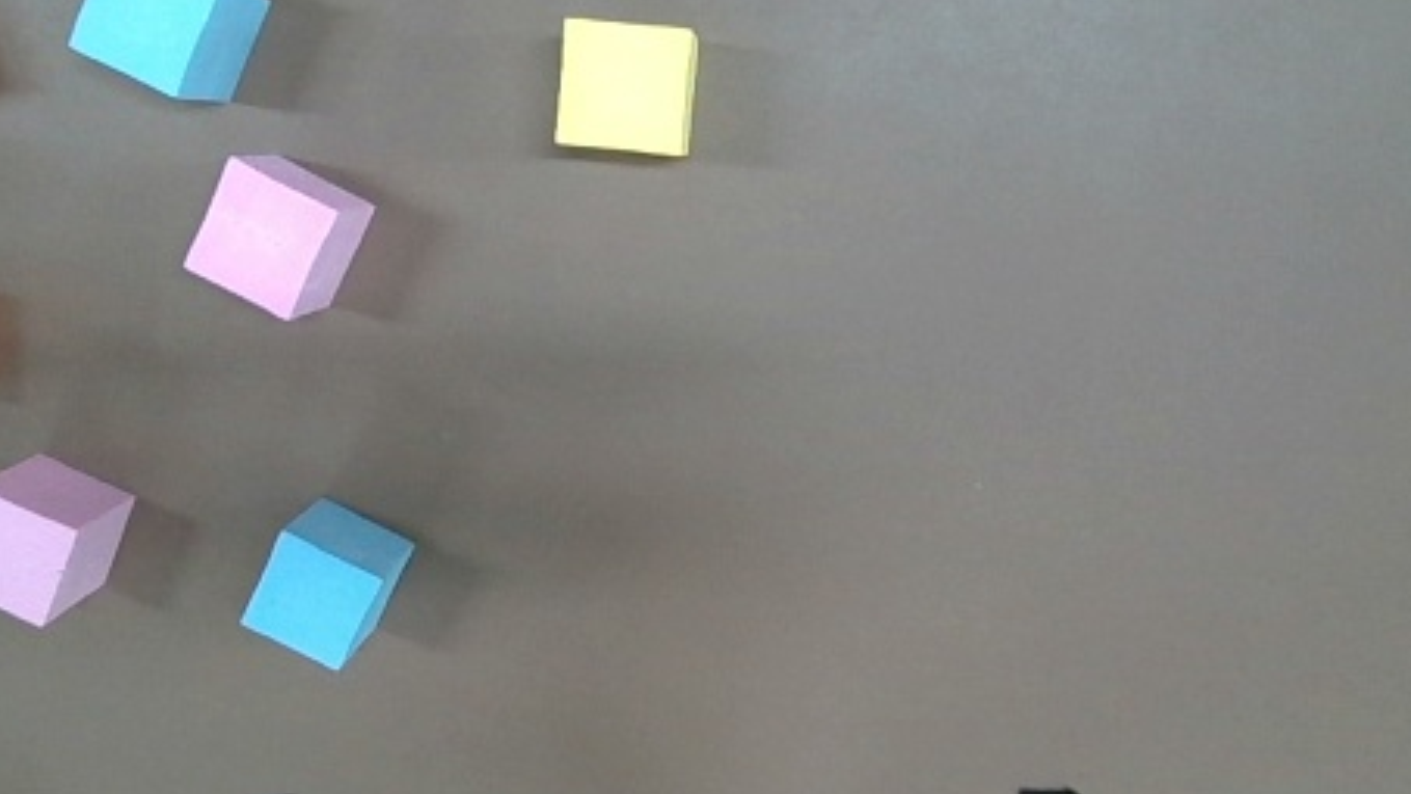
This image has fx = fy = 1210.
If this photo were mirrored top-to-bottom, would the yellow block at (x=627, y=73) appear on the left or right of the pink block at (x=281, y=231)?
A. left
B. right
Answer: B
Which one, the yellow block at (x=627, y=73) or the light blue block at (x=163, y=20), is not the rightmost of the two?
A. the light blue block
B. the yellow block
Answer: A
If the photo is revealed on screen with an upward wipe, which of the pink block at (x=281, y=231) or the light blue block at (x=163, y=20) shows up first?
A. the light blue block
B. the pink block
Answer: B
